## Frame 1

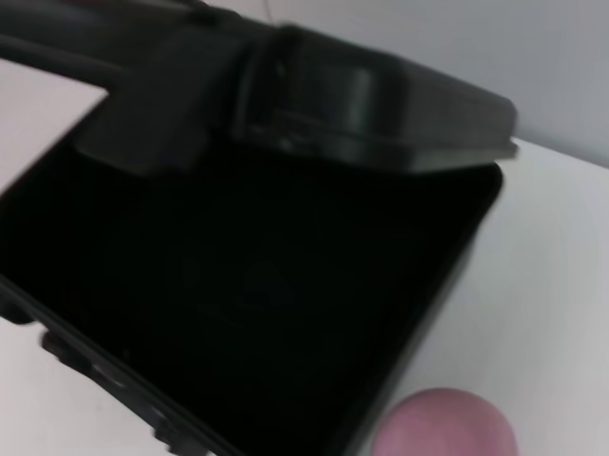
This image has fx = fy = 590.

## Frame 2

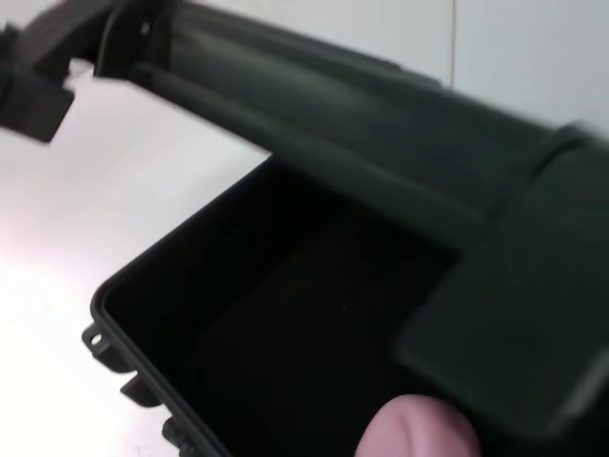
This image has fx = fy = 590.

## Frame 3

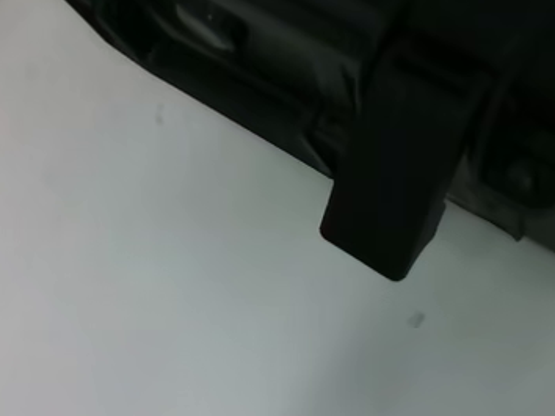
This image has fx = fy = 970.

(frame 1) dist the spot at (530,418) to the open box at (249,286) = 192 millimetres
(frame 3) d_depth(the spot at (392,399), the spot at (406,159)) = 90 millimetres
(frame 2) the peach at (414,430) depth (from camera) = 270 millimetres
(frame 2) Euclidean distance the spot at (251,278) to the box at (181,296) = 55 millimetres
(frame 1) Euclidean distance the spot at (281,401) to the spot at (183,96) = 272 millimetres
